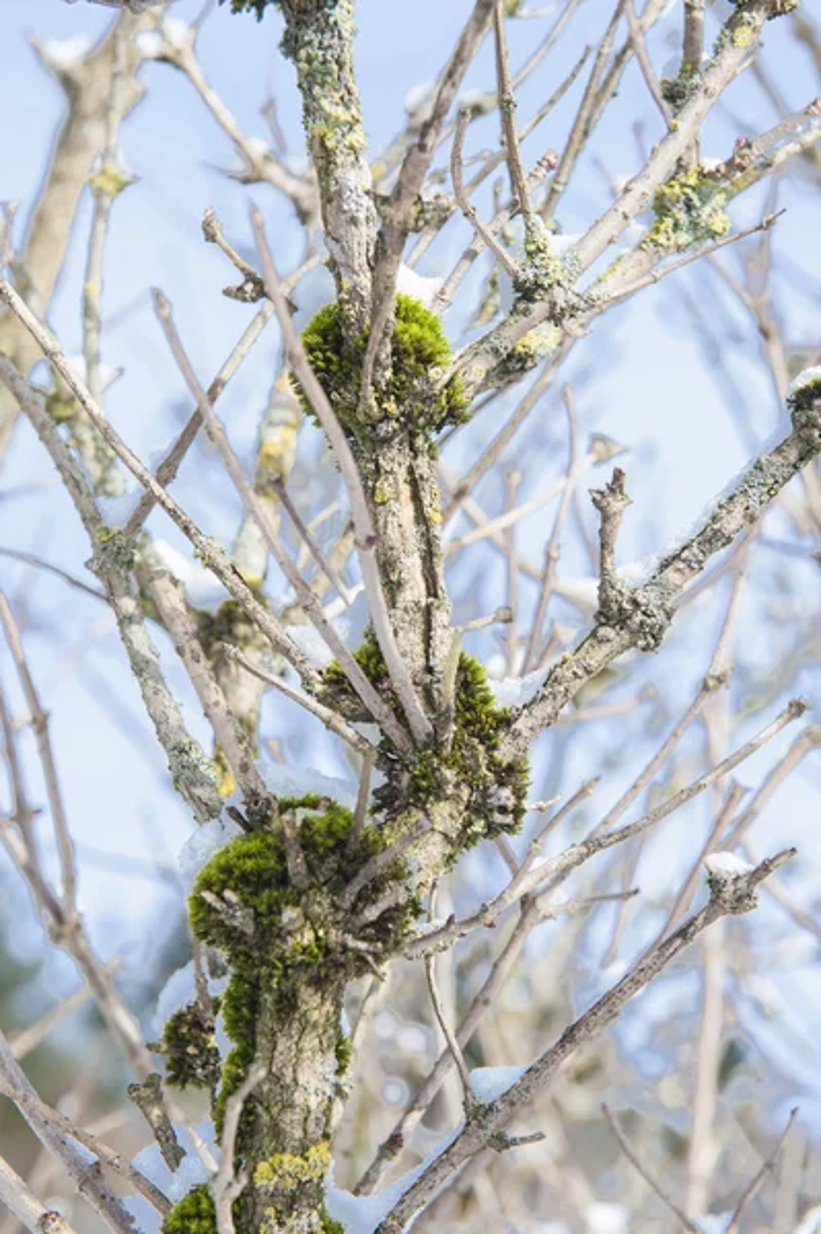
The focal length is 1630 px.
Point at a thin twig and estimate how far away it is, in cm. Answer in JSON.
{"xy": [354, 502], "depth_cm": 67.8}
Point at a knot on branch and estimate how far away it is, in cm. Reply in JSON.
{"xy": [447, 757], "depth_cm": 78.6}
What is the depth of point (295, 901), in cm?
77.1
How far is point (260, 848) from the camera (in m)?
0.788
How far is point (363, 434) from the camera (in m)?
0.801
